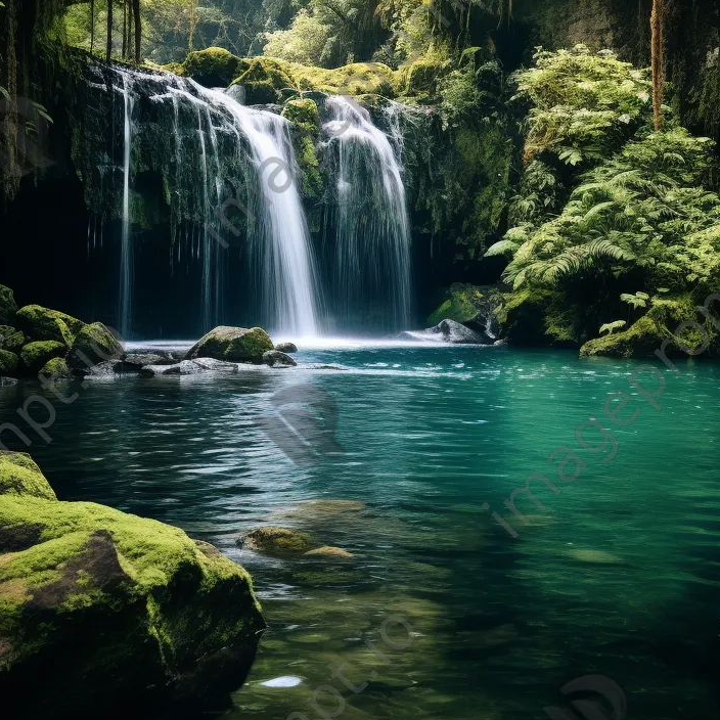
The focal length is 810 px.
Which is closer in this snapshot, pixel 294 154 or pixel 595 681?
pixel 595 681

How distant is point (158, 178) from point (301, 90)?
6205mm

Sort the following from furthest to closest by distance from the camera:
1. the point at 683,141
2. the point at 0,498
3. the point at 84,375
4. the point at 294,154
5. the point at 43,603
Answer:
the point at 294,154 > the point at 683,141 > the point at 84,375 > the point at 0,498 > the point at 43,603

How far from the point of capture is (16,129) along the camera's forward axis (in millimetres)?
13502

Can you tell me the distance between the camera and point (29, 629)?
8.75 ft

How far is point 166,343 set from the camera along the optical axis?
20.1m

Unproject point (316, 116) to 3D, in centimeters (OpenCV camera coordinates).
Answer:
(-116, -662, 2196)

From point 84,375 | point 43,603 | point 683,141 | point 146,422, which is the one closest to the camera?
point 43,603

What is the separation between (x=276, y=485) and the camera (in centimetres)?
607

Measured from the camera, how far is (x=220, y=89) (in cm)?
2240

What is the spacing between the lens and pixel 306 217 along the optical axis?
22.0 metres

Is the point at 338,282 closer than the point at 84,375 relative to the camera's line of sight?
No

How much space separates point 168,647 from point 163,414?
21.9 feet

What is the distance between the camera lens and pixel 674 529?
4832 mm

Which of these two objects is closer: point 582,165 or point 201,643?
point 201,643

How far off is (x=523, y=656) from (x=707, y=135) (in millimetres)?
18284

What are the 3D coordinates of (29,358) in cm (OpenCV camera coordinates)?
(-517, -3, 1303)

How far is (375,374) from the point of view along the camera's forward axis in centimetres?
1366

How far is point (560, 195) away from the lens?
20373 millimetres

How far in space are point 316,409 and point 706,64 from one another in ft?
47.7

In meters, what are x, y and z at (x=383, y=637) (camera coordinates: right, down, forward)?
(0.10, 1.15, 3.34)

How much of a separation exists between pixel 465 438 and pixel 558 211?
13.7 metres

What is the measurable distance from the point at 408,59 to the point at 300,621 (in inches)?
1015
